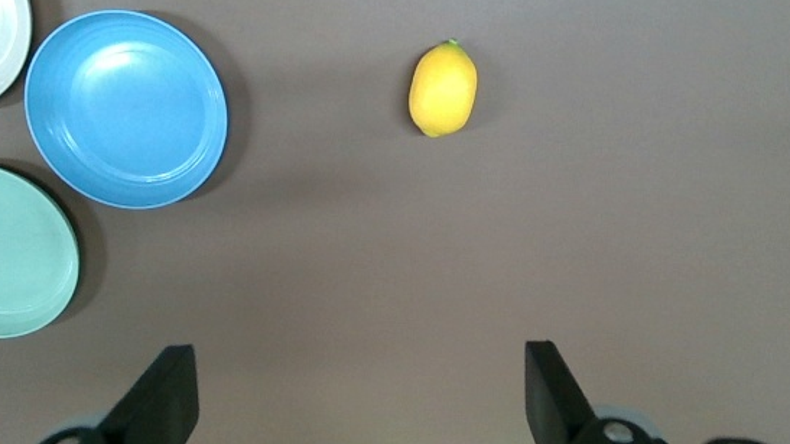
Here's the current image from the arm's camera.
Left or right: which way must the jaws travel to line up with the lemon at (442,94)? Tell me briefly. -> Relative to my fingers, the lemon at (442,94) is on my right.
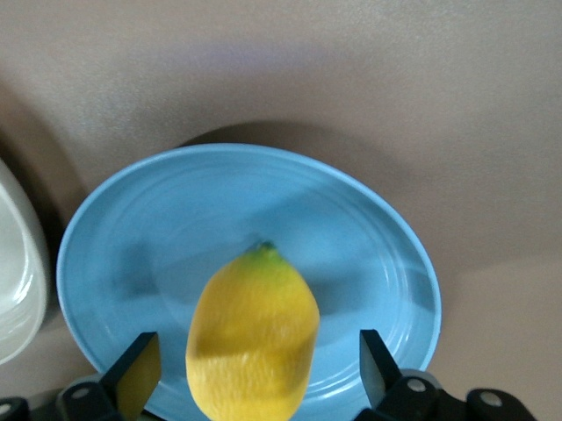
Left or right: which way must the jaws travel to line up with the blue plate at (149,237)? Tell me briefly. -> Relative to my fingers, the blue plate at (149,237) is on my left.
